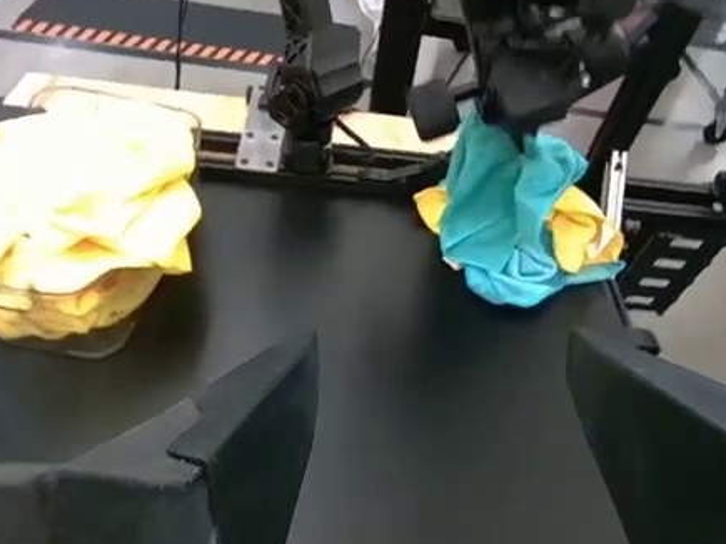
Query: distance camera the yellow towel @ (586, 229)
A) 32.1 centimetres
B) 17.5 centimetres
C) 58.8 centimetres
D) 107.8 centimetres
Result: C
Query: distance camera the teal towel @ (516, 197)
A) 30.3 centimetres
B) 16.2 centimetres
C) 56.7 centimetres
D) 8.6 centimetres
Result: C
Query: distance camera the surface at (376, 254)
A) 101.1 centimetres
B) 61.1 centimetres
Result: B
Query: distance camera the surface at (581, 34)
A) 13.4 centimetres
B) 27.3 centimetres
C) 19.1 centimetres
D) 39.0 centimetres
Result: D
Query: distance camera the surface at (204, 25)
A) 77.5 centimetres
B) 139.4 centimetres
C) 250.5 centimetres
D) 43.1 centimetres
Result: C
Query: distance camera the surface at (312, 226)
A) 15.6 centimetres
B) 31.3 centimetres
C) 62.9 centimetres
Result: C
